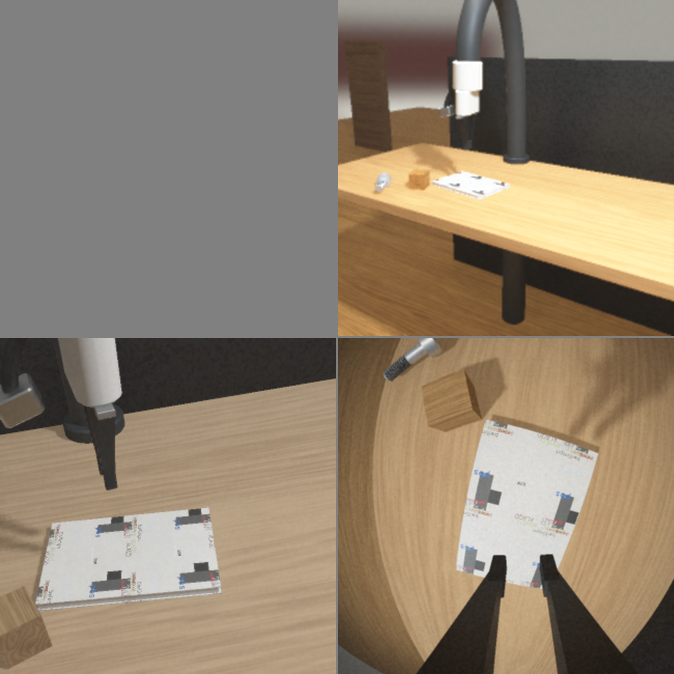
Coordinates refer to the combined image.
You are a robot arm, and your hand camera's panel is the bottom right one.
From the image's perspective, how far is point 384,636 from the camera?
4.447ft

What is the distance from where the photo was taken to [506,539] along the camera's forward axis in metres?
0.195

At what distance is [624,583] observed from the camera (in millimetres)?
217

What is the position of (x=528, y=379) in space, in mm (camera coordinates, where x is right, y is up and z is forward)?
(21, 137, 157)

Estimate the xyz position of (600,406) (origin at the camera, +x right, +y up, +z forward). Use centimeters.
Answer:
(10.3, 11.3, 15.8)

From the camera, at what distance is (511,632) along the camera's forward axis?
0.254m

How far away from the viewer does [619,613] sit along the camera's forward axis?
0.236m

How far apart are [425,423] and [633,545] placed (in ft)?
1.024

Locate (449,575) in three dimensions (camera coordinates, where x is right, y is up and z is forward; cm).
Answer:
(-8.0, -9.5, 22.7)

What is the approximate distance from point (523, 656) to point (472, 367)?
490mm

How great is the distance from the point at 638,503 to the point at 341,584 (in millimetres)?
2339

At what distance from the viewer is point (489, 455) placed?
173 mm

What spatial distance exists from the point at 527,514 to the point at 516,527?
1.8cm

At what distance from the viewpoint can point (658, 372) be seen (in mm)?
130

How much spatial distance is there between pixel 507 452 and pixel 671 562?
0.328m

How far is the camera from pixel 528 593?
0.744 ft

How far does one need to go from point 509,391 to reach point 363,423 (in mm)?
1151

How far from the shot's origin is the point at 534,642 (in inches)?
10.29
